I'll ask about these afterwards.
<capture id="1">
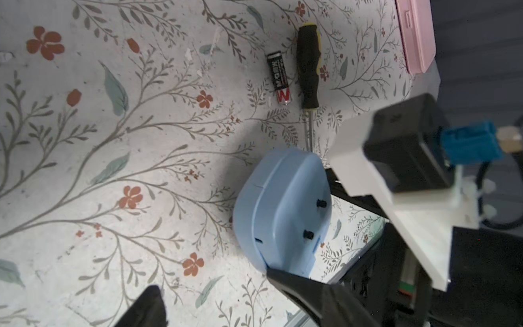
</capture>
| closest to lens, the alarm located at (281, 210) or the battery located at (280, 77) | alarm |
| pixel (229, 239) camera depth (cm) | 23.0 |
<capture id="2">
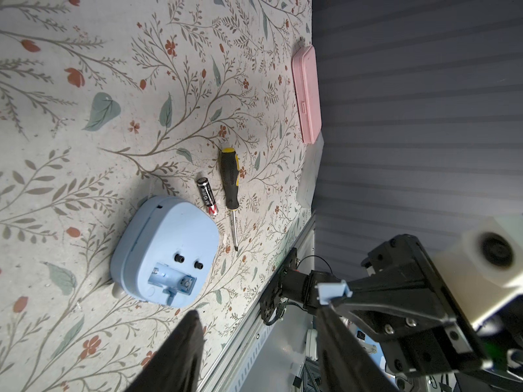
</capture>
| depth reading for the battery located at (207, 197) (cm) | 26.9 |
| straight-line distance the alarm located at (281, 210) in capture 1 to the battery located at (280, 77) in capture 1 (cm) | 12.5 |
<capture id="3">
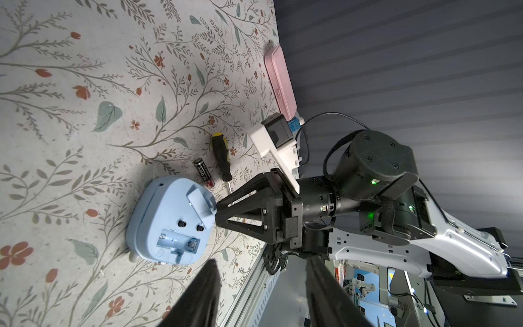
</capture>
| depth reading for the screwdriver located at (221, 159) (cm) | 30.5 |
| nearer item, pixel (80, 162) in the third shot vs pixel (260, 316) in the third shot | pixel (80, 162) in the third shot |
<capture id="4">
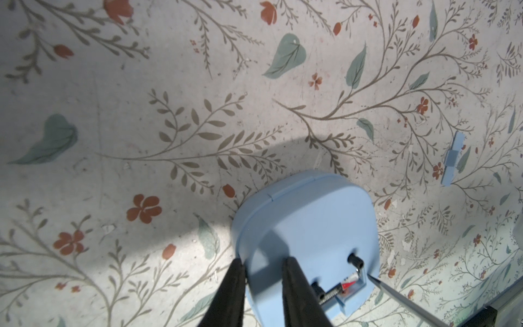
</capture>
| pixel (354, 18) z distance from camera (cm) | 13.0 |
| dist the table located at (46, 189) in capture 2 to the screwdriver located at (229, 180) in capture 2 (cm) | 18.2 |
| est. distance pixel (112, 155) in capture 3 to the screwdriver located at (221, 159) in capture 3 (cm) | 14.8 |
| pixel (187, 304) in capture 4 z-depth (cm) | 11.9 |
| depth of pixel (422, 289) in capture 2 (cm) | 15.8 |
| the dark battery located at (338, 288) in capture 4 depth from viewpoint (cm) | 11.2 |
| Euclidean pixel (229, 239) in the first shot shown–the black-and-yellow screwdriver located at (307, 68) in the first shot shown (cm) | 17.4 |
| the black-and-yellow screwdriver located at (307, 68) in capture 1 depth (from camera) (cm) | 27.3 |
